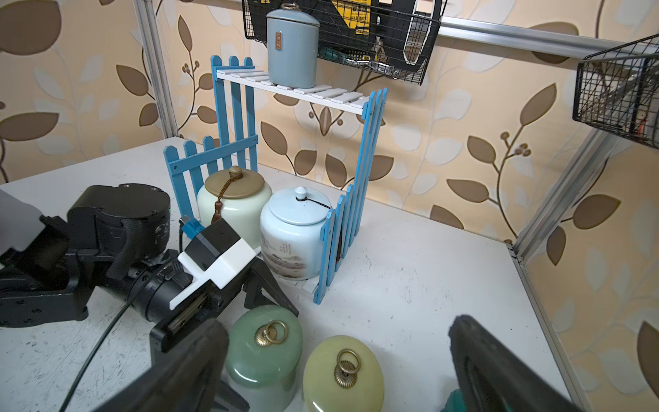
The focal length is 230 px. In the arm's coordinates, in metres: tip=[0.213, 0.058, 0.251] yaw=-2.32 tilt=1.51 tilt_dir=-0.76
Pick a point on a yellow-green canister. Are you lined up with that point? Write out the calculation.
Yellow-green canister: at (342, 371)
Going straight down, the gripper lands: below the image
Error right in the image ≈ 0.025 m
Error up in the image ≈ 0.056 m
Image right, in the arm's axes = (cos(yaw), sin(yaw)) = (cos(-2.32), sin(-2.32)) = (-0.681, -0.732)
Image up, in the arm's axes = (-sin(yaw), cos(yaw)) = (0.732, -0.681)
Move = error right × image right + error up × image up = 0.025 × (-0.681, -0.732) + 0.056 × (0.732, -0.681) = (0.024, -0.056) m
Goal = tip + move = (0.213, 0.058) + (0.024, -0.056) = (0.237, 0.002) m
Length of the move = √(0.024² + (-0.056)²) = 0.061 m
Lined up (within 0.02 m)? 0.061 ≥ 0.02, so no
